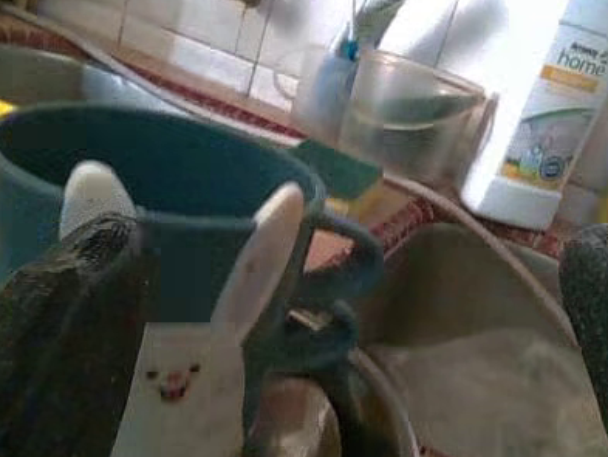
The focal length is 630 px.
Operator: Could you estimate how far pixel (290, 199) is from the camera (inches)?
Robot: about 5.1 inches
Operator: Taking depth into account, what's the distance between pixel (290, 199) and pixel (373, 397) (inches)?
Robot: about 3.9 inches
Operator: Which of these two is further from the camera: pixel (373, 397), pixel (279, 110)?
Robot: pixel (279, 110)
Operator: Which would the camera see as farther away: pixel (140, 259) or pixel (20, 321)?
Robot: pixel (140, 259)
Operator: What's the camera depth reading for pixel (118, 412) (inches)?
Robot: about 3.4 inches
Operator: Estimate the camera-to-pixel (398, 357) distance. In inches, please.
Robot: about 17.2 inches
